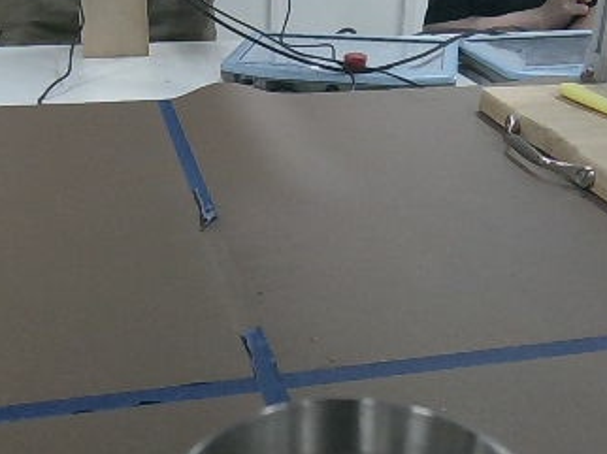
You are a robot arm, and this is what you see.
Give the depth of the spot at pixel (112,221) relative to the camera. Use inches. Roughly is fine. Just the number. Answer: 19
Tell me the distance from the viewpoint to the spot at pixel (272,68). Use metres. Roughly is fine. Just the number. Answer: 1.10
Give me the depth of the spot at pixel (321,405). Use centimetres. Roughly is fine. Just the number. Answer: 13
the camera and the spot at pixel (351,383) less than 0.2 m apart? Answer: nope
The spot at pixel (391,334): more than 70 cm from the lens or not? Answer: nope
